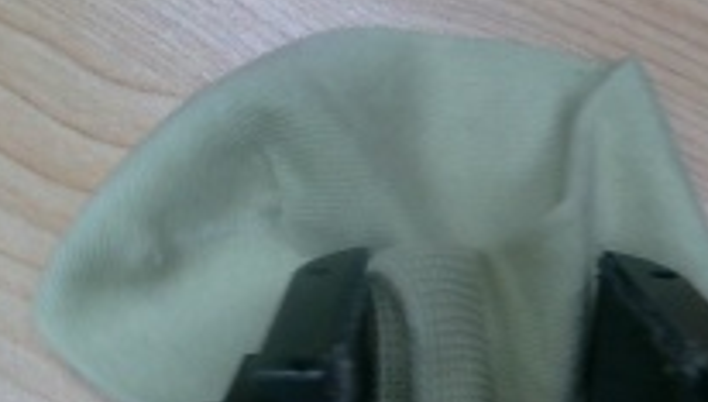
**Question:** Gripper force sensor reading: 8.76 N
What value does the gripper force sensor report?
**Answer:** 8.76 N

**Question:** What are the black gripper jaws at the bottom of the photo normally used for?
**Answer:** They are normally used for grasping and holding objects.

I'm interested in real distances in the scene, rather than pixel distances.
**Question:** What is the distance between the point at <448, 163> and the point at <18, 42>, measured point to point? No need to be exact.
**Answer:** Somewhere around 77 millimetres.

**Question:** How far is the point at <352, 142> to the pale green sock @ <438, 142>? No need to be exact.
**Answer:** About 11 millimetres apart.

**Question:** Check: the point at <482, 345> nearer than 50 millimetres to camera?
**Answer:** no

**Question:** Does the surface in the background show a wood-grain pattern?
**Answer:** Yes, the surface in the background shows a wood-grain pattern.

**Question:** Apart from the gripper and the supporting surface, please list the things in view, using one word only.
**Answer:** Fabric

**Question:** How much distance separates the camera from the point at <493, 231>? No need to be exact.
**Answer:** I'd estimate 96 millimetres.

